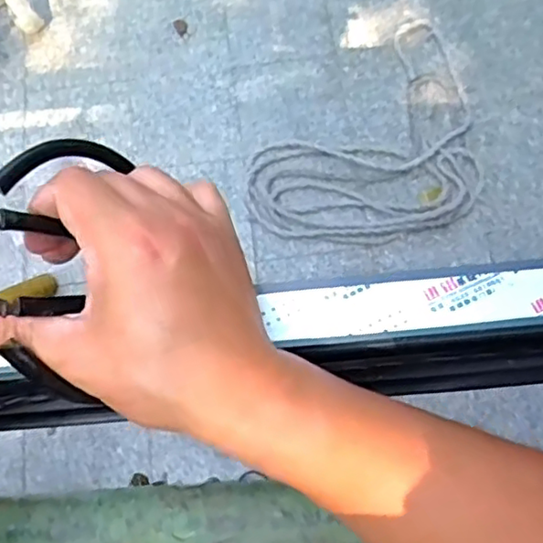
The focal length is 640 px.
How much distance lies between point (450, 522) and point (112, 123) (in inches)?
67.45

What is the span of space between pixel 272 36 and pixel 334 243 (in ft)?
2.298

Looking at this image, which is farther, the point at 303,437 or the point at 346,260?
the point at 346,260

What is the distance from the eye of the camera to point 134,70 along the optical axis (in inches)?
73.34

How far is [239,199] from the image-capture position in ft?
5.699

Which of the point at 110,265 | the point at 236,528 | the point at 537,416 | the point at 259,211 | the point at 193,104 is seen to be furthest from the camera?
the point at 193,104

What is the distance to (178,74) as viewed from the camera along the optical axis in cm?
187.6

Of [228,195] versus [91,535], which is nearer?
[91,535]

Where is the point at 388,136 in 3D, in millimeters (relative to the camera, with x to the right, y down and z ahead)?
(319, -368, 1756)

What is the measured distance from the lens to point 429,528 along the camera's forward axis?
12.05 inches

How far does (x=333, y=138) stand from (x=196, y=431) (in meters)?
1.554

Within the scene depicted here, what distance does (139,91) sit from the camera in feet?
6.036

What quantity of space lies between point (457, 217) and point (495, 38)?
60.8 cm

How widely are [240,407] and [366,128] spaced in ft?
5.143

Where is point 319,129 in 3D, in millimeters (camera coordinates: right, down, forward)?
(134, -396, 1793)

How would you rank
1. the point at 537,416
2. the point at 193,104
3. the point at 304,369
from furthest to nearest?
the point at 193,104
the point at 537,416
the point at 304,369

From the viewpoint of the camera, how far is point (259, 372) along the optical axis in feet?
1.001

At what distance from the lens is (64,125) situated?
1843 mm

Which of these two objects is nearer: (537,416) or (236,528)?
(236,528)

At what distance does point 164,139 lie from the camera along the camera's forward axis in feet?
5.938

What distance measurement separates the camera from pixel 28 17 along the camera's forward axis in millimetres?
1852

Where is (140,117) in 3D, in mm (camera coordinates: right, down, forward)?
(-368, -432, 1813)

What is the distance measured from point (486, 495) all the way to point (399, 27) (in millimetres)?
1883
